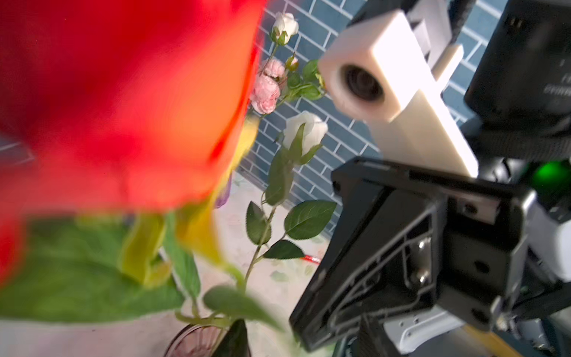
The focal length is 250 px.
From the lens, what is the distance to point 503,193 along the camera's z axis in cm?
9.2

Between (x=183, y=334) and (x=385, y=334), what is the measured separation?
287 millimetres

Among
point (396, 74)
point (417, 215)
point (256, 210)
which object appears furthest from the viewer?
point (256, 210)

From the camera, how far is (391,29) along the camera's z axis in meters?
0.071

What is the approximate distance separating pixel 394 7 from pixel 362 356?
0.108m

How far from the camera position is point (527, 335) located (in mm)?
671

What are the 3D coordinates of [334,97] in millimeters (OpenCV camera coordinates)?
(18, -27, 92)

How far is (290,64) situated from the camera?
1.930ft

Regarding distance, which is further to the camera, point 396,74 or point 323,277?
point 323,277

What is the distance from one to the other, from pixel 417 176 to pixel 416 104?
0.038 m

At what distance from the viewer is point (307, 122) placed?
29.1cm

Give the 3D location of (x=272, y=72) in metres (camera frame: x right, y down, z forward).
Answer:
(-0.028, -0.226, 0.581)

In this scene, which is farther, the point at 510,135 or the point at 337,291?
the point at 510,135

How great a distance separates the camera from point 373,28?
7.4 cm

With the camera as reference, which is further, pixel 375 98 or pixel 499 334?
pixel 499 334

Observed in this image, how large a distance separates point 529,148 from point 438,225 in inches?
2.68

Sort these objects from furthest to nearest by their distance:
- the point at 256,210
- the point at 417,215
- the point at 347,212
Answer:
1. the point at 256,210
2. the point at 347,212
3. the point at 417,215

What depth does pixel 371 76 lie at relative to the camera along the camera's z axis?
0.256ft

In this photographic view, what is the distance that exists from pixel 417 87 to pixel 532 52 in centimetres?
7.5

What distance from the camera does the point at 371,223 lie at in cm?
11.0

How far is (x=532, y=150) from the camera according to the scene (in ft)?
0.391

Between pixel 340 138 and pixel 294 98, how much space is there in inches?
7.59

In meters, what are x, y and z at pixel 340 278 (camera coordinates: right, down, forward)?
(0.023, 0.039, 0.103)
